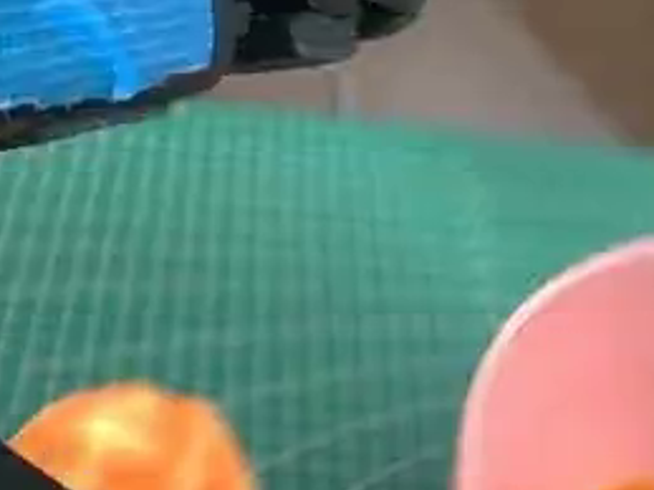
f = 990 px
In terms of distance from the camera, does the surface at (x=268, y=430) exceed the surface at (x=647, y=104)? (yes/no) No
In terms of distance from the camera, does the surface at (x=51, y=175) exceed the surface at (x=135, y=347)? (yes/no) Yes
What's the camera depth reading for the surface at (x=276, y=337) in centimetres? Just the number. 36
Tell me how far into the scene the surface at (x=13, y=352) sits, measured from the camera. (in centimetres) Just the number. 33
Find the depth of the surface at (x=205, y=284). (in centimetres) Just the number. 37
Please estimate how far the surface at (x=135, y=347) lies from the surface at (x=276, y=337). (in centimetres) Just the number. 5
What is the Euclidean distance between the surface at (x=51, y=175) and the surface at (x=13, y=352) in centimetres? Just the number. 9
